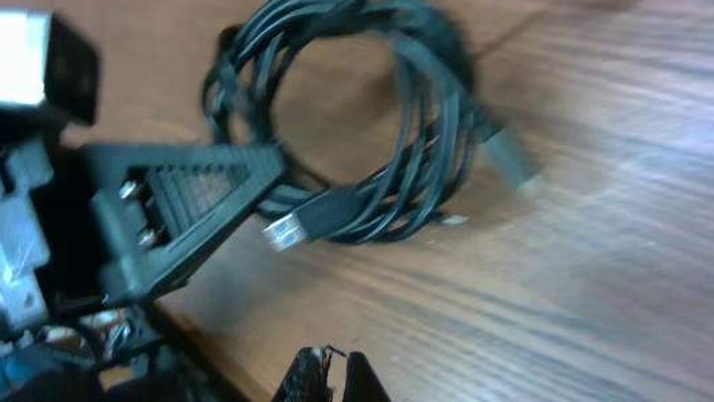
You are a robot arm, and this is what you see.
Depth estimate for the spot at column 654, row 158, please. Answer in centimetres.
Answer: 20.3 centimetres.
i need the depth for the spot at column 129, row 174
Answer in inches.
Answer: 6.8 inches.
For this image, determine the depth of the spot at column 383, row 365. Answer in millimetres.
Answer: 295 millimetres.
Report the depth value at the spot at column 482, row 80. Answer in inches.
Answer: 9.9 inches.
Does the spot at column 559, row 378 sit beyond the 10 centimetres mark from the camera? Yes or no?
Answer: Yes.
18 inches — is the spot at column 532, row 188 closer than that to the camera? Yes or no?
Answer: Yes.
